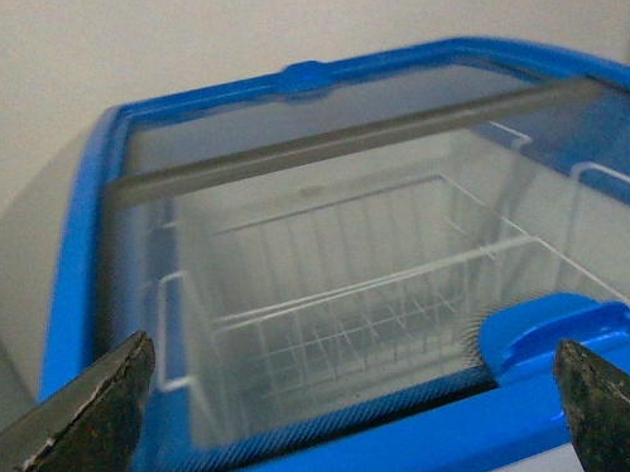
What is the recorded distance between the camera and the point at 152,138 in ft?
1.924

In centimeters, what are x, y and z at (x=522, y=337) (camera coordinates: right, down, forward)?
(10.2, 5.0, 24.8)

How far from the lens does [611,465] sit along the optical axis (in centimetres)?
8.4

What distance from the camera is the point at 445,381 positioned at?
0.808 feet

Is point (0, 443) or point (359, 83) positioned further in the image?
point (359, 83)

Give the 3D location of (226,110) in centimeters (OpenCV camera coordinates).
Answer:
(-11.4, -16.2, 65.5)

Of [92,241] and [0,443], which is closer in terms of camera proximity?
[0,443]

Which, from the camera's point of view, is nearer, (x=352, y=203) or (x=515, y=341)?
(x=515, y=341)

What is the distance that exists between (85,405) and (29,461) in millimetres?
12

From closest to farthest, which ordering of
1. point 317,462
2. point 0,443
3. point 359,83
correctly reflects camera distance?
point 0,443 < point 317,462 < point 359,83

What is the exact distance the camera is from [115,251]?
1.221 feet

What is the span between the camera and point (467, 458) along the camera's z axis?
0.218 meters

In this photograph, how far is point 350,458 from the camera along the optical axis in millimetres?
217

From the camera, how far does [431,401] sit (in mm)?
240

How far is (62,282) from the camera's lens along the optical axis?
0.321 meters

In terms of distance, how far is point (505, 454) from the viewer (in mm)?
224

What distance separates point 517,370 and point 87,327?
0.236 meters

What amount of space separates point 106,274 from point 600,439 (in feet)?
1.063

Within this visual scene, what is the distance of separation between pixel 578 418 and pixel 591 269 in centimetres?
48.5

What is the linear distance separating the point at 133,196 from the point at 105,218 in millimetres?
38

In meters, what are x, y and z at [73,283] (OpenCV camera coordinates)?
(-0.154, 0.030, 0.317)

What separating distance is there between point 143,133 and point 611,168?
0.513 metres

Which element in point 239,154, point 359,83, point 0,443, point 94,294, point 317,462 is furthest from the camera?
point 359,83
